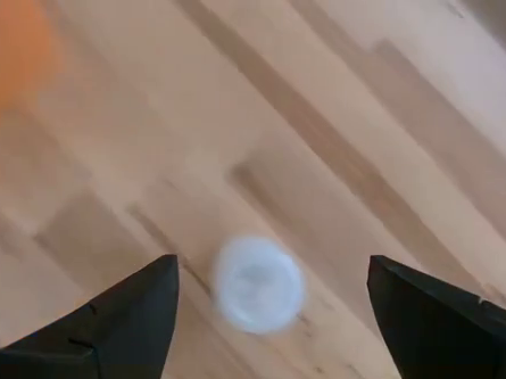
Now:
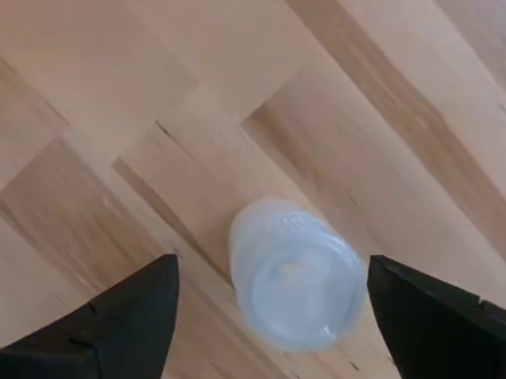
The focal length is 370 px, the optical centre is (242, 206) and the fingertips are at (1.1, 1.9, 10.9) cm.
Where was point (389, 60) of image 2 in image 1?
[334, 128]
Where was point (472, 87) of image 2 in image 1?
[397, 145]
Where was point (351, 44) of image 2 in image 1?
[305, 117]
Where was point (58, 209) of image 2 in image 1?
[85, 243]
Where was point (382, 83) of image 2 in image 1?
[330, 145]
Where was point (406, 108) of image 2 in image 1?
[349, 163]
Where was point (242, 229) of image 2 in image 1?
[226, 257]
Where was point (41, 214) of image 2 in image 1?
[72, 246]
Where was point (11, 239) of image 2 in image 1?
[48, 266]
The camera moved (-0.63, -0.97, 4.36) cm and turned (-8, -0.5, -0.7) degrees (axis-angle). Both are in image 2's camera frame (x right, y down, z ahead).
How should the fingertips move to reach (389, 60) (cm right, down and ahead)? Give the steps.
Same point in image 1: (334, 128)
Lens distortion: small
Corrected for the turn = (334, 128) rotated by (8, 0.5, 0.7) degrees = (343, 73)
Parallax in x = 343 - 389 = -46 px
Pixels from centre = 343 - 242 = 101 px
Depth = (focal length * move right - pixels from centre * move ahead) / parallax = (370 * (-0.63) - 101 * 4.36) / (-46) = (-233.1 - 440.36) / (-46) = -673.46 / (-46) = 14.6 cm
Right of the camera = (x - centre x) * depth / focal length = (389 - 242) * 14.6 / 370 = 5.8 cm
Down from the camera = (y - centre y) * depth / focal length = (60 - 206) * 14.6 / 370 = -5.8 cm
From the fingertips = (right, down, depth) - fingertips = (5.8, -5.8, 14.6) - (1.1, 1.9, 10.9) = (4.7, -7.7, 3.7) cm
Between the fingers? no
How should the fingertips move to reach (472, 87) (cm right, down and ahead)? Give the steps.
Same point in image 1: (397, 145)
Lens distortion: small
Corrected for the turn = (397, 145) rotated by (8, 0.5, 0.7) degrees = (407, 92)
Parallax in x = 407 - 472 = -65 px
Pixels from centre = 407 - 242 = 165 px
Depth = (focal length * move right - pixels from centre * move ahead) / parallax = (370 * (-0.63) - 165 * 4.36) / (-65) = (-233.1 - 719.4) / (-65) = -952.5 / (-65) = 14.7 cm
Right of the camera ~ 9.3 cm
Down from the camera ~ -4.8 cm
From the fingertips = (right, down, depth) - fingertips = (9.3, -4.8, 14.7) - (1.1, 1.9, 10.9) = (8.2, -6.7, 3.8) cm
Between the fingers? no
